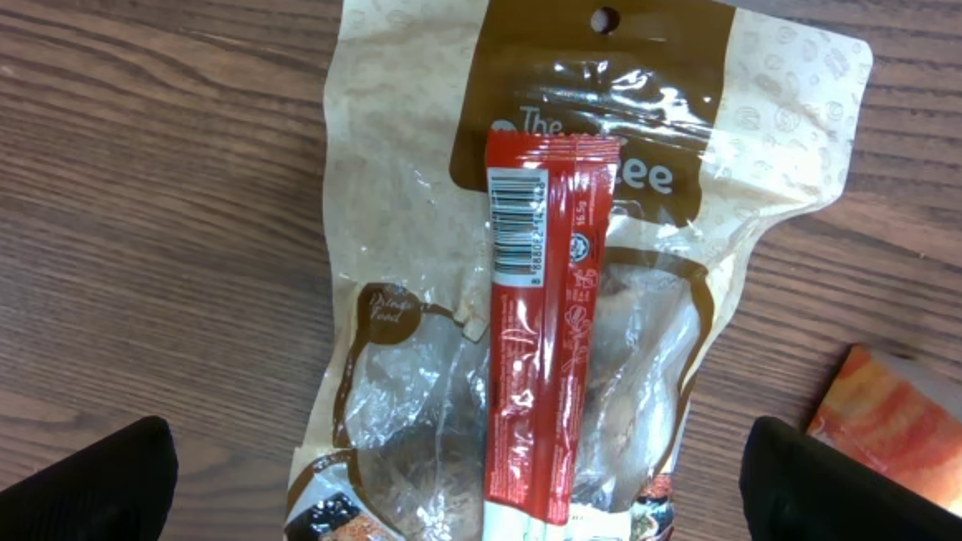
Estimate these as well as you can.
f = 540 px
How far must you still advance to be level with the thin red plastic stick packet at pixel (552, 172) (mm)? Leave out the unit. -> 63
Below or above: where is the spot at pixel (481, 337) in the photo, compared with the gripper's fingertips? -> above
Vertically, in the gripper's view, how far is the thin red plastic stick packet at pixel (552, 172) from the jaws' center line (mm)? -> up: 31
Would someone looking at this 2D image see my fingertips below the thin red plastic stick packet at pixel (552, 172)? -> yes
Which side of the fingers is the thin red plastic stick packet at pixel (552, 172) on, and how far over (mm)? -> right: 27
